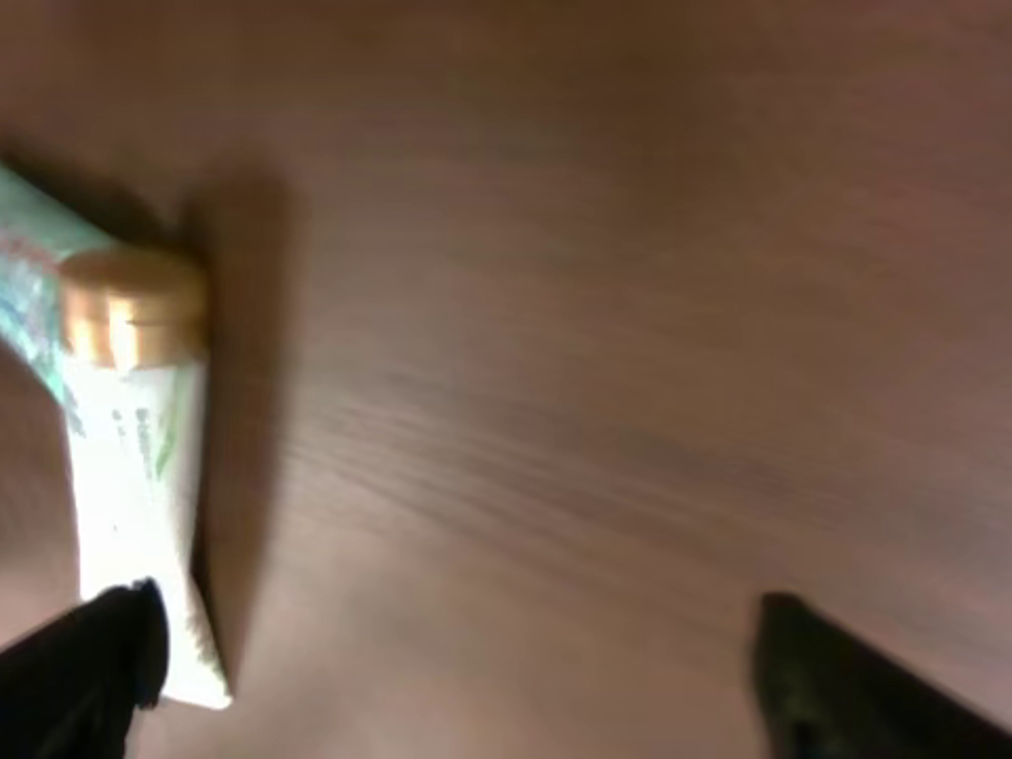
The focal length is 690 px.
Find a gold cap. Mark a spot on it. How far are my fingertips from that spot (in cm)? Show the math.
Where the fingertips would meet: at (439, 628), depth ≈ 9.5 cm
Gold cap: at (131, 287), depth ≈ 22.5 cm
Forward = object depth - fingertip depth = 22.5 - 9.5 = 13.0 cm
Right of the fingertips ≈ -10.2 cm
Down from the fingertips ≈ -6.4 cm
Distance = sqrt(forward^2 + right^2 + down^2) = sqrt(13.0^2 + (-10.2)^2 + (-6.4)^2) = 17.7 cm
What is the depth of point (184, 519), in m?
0.266
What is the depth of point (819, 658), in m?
0.077
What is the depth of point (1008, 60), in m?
0.119
